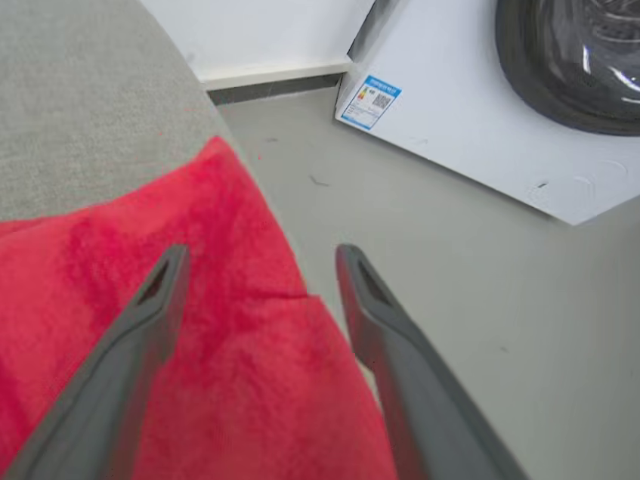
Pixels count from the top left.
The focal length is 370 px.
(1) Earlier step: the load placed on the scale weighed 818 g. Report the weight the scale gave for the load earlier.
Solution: 818 g
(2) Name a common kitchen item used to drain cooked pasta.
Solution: A colander
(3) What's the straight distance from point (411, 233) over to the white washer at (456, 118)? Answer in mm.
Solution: around 259 millimetres
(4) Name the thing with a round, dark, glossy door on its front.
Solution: It looks like a front-loading washing machine.
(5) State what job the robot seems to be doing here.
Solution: Probably picking up laundry
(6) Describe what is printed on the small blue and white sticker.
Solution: It has a blue band along the top, a square code and some small print.
